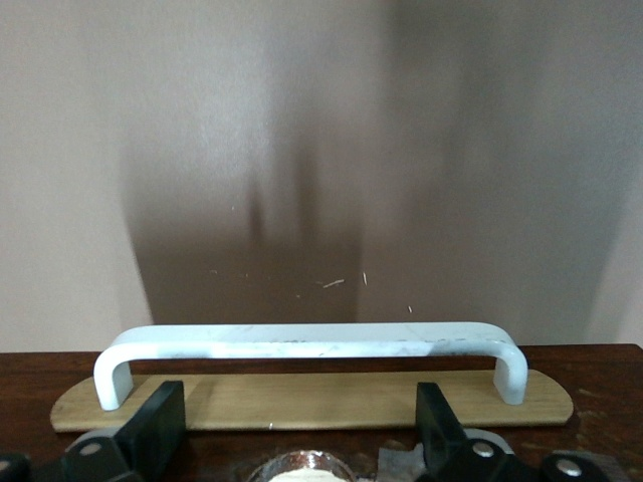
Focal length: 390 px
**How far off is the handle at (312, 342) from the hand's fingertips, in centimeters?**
2.9 centimeters.

